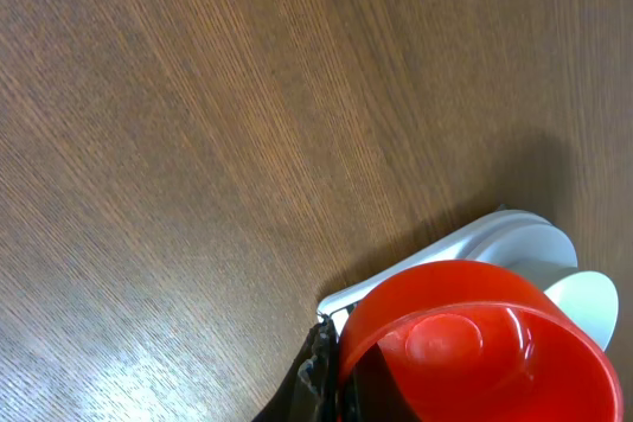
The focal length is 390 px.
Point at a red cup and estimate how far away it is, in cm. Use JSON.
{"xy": [492, 358], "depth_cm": 10.2}
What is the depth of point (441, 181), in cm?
29.7
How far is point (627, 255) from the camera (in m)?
0.43
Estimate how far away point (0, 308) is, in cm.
20.8
